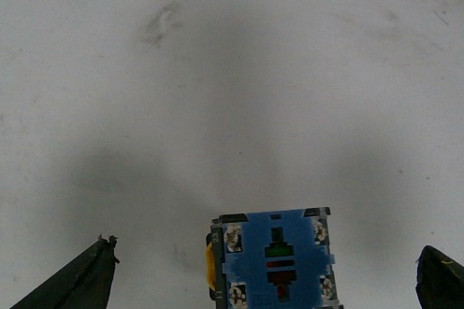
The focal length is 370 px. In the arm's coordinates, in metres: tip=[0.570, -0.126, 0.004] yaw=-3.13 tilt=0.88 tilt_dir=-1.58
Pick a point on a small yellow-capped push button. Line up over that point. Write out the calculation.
Small yellow-capped push button: pixel (274, 277)
Where the gripper would land: (260, 242)
Error right in the image: about 0.004 m
Error up in the image: about -0.009 m
Image right, in the arm's axes = (cos(yaw), sin(yaw)) = (cos(-3.13), sin(-3.13)) = (-1.000, -0.012)
Image up, in the arm's axes = (-sin(yaw), cos(yaw)) = (0.012, -1.000)
Move = error right * image right + error up * image up = 0.004 * (-1.000, -0.012) + (-0.009) * (0.012, -1.000) = (-0.004, 0.009) m
Target = tip + move = (0.570, -0.126) + (-0.004, 0.009) = (0.566, -0.117) m
Distance to move = sqrt((-0.004)^2 + 0.009^2) = 0.010 m
Lined up before the move (within 0.02 m)? 0.010 < 0.02, so yes
